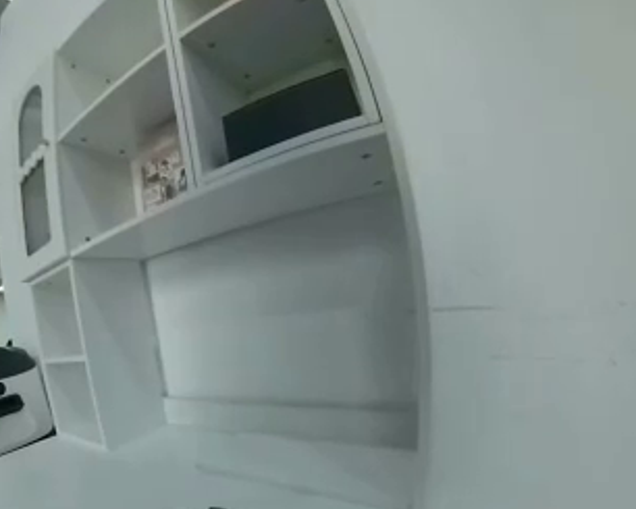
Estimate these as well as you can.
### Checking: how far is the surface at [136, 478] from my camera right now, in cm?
41.5

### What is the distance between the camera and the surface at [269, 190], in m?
0.528

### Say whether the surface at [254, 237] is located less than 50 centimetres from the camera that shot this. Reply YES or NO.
NO

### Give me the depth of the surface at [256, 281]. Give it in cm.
70.6

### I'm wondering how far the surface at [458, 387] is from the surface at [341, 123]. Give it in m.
0.348

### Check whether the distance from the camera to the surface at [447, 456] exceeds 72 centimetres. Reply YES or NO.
NO

